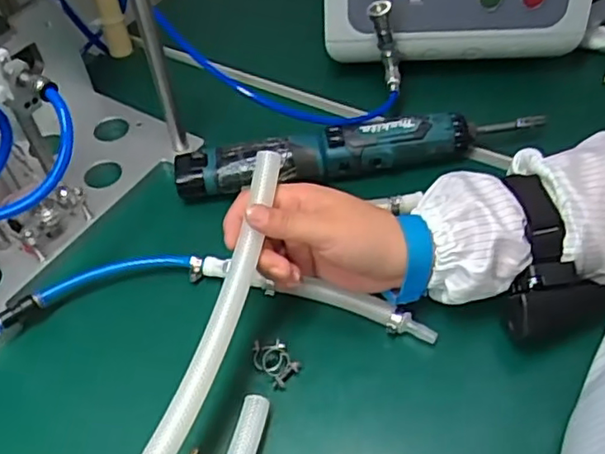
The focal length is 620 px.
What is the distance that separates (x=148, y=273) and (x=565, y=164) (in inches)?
12.93

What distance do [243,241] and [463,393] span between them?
0.622 feet

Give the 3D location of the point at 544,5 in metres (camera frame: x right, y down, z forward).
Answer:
(0.222, -0.204, 0.571)

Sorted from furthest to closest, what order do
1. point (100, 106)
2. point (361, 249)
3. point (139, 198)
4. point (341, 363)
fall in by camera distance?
point (100, 106) → point (139, 198) → point (341, 363) → point (361, 249)

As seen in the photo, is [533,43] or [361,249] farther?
[533,43]

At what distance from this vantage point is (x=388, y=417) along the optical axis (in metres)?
0.431

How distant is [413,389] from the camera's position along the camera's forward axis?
44.2 centimetres

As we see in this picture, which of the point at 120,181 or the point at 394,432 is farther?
the point at 120,181

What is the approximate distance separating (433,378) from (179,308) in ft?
0.670

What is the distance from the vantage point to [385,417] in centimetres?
43.1

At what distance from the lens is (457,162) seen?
22.02 inches

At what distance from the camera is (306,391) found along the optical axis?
0.441 metres

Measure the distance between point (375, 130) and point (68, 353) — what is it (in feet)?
1.016

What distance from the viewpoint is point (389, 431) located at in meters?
0.425

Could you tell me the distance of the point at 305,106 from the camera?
25.43 inches

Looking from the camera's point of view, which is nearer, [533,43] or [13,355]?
[13,355]

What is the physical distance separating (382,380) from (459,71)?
330 mm

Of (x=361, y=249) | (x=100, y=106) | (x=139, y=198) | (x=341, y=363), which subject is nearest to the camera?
(x=361, y=249)

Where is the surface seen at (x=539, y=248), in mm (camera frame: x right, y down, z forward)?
(163, 15, 428)

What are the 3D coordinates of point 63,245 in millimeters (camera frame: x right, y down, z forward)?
(-199, 15, 515)

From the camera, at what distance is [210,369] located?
0.383m

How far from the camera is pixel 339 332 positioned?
0.466 m

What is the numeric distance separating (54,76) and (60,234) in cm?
16.9
